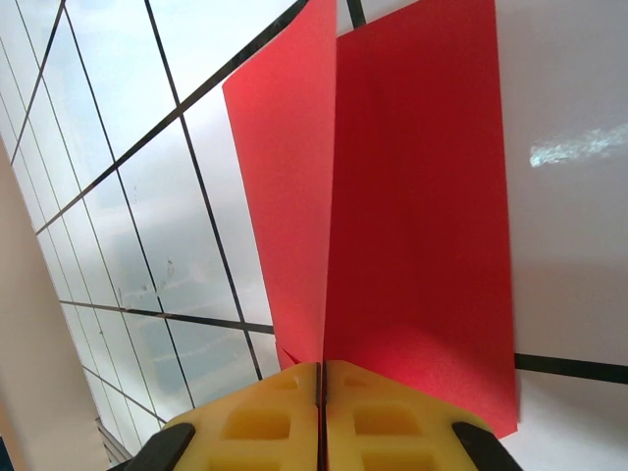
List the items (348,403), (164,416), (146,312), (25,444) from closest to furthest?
(348,403), (146,312), (164,416), (25,444)

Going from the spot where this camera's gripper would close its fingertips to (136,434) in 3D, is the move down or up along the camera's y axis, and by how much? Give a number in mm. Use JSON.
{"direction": "down", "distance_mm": 180}

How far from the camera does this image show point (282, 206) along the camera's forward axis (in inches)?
5.26

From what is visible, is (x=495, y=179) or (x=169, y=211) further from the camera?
(x=169, y=211)

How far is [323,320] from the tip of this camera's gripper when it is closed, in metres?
0.04

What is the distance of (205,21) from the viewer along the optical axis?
0.14m

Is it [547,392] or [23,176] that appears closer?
[547,392]

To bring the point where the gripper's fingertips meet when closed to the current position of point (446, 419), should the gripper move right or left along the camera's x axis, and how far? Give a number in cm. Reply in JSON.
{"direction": "right", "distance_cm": 2.0}

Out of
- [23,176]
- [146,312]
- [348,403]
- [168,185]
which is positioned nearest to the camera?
[348,403]

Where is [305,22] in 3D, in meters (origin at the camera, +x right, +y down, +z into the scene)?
(-0.002, -0.060, 0.106)

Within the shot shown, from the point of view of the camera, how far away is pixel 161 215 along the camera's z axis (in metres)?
0.21

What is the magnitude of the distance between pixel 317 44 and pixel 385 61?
2.3 cm

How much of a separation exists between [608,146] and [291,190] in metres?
0.09

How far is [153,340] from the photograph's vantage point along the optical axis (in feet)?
0.93

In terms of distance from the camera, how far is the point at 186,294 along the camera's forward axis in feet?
0.71

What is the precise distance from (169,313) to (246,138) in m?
0.15

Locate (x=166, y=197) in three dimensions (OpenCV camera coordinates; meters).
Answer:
(-0.076, -0.022, 0.201)

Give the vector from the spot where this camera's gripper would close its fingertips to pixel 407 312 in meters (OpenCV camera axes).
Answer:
(0.024, -0.014, 0.013)

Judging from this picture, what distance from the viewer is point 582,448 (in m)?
0.08

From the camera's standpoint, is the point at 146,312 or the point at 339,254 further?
the point at 146,312

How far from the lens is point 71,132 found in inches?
11.49

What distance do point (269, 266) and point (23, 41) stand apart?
0.33m

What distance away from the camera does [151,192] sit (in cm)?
21.2

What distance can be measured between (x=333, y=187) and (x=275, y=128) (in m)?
0.03

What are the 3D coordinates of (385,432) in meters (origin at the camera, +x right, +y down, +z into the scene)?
(0.013, 0.036, 0.072)

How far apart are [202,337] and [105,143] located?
0.453 feet

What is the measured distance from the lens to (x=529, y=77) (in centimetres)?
7.2
